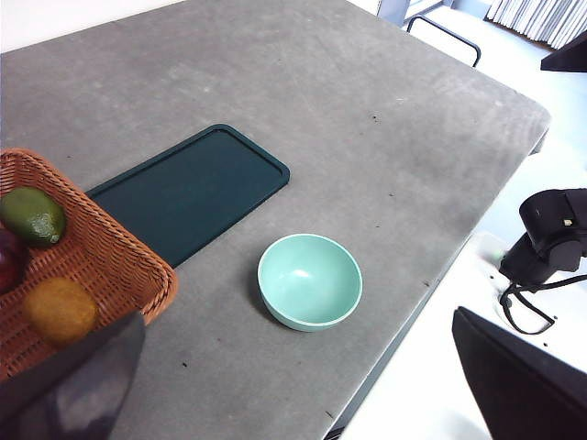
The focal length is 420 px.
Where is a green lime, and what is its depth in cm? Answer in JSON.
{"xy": [31, 214], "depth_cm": 44.8}
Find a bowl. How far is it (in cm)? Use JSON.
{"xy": [310, 280], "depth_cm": 52.5}
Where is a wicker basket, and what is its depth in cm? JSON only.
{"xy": [127, 279], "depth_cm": 46.1}
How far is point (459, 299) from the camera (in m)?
0.551
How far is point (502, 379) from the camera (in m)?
0.097
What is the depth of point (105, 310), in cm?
45.1
